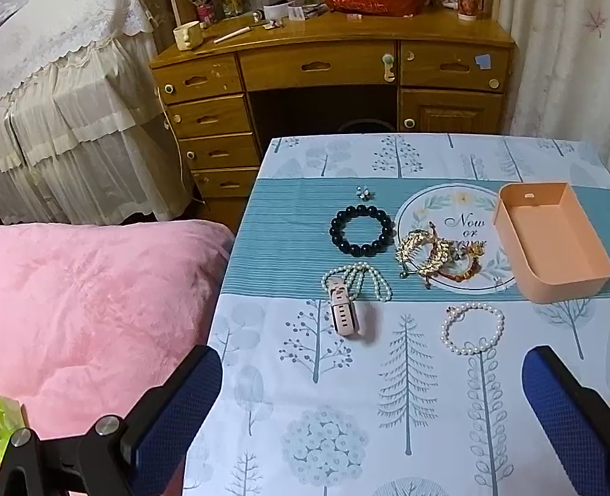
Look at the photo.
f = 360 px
(1) Roughly how far is point (110, 429) from point (575, 172) in the actual scene?
Solution: Around 71.4cm
(2) the depth at point (110, 429)?
Solution: Around 7.3cm
(3) Quick one: how much further out is point (319, 61) than point (379, 453)?
Solution: Around 67.8cm
(4) How far does the camera sit from point (331, 96)?
Solution: Around 136.0cm
